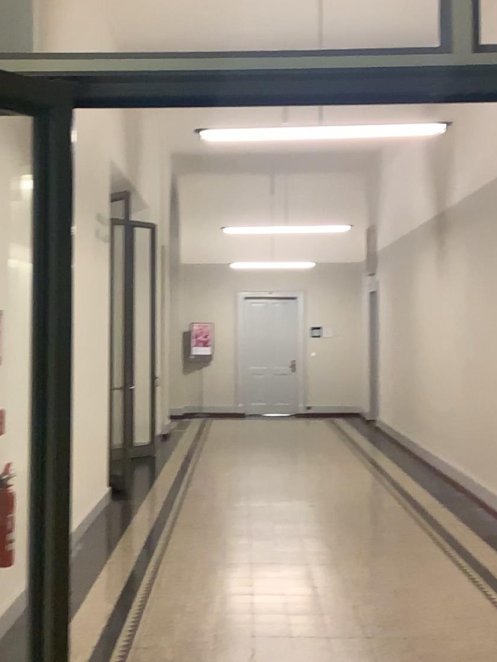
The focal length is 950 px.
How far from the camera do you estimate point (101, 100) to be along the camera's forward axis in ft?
6.23

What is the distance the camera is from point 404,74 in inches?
77.7

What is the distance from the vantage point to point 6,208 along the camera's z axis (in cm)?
183

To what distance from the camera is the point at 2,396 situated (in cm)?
190

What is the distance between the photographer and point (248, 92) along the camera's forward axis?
1970 mm
